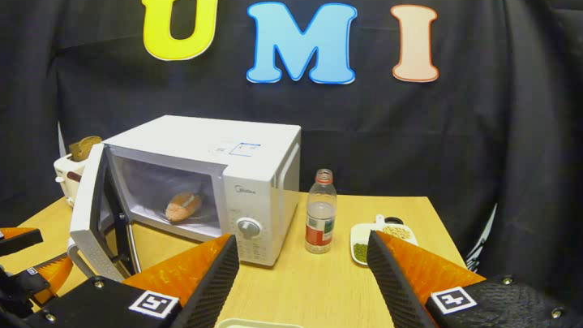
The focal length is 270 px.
Identify whichever of the microwave located at x=201, y=189 and the desk located at x=331, y=295 lies farther from the camera. Answer: microwave
Identify whichever of the surface at x=404, y=56 and the surface at x=284, y=205 lies farther from the camera. Answer: surface at x=404, y=56
Identify whichever of the surface at x=113, y=28 and the surface at x=519, y=184 lies farther from the camera. Answer: surface at x=113, y=28
Identify whichever of the surface at x=317, y=256 and the surface at x=196, y=91 lies farther from the camera. Answer: surface at x=196, y=91
Can you tell how far the surface at x=238, y=97 is from the camera, in centimetres? Round it. Answer: 79
How far is the microwave located at x=201, y=189 located from the surface at x=238, y=97, in centimetres? Round it. Answer: 36
